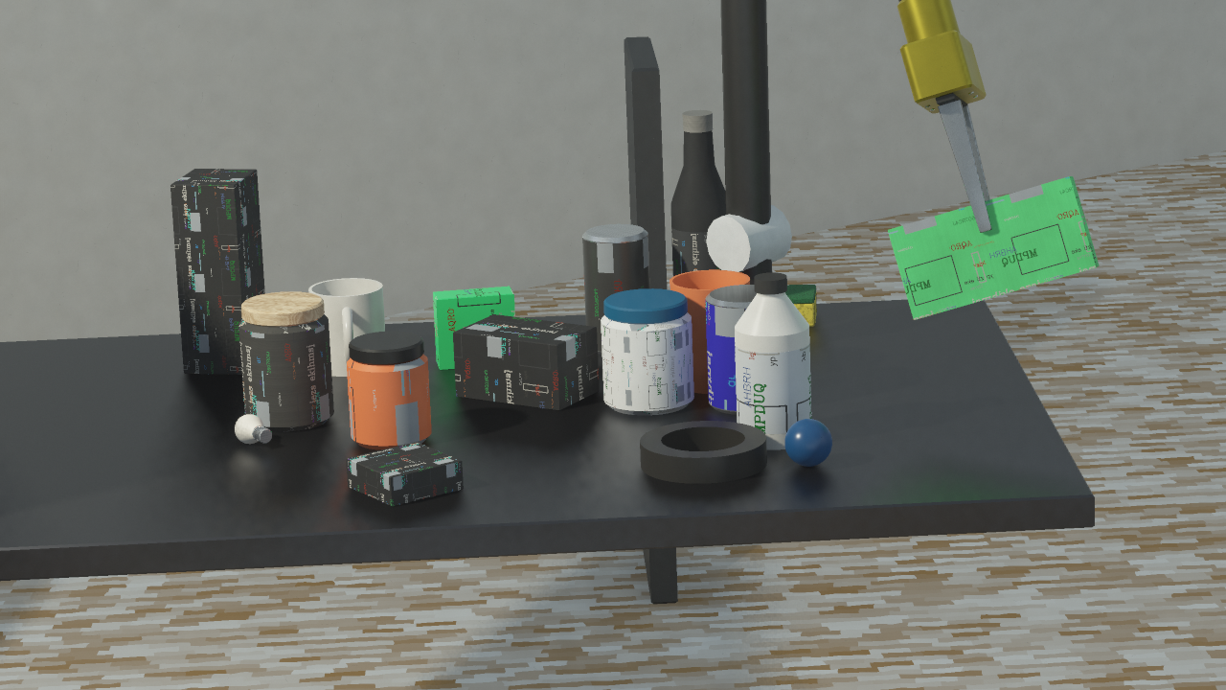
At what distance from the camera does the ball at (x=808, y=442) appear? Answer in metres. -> 3.20 m.
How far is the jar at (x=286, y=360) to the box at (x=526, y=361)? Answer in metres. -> 0.23 m.
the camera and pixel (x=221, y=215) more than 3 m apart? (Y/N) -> Y.
